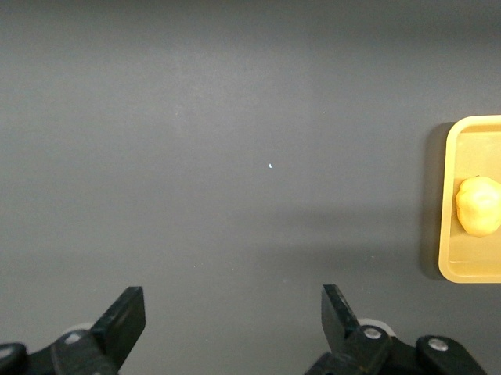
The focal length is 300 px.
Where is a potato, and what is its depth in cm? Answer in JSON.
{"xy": [479, 205], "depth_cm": 44.2}
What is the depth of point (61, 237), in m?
0.54
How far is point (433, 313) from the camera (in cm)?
52.1
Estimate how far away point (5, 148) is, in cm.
51.7
